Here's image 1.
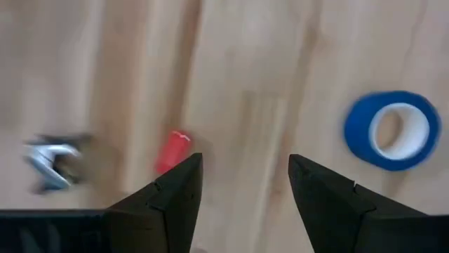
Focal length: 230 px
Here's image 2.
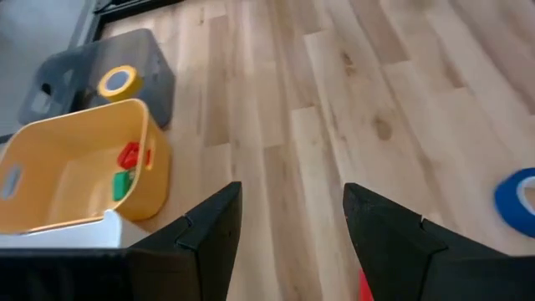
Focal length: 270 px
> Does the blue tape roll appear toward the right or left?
Right.
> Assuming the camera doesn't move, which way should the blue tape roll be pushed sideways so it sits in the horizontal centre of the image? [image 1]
Left.
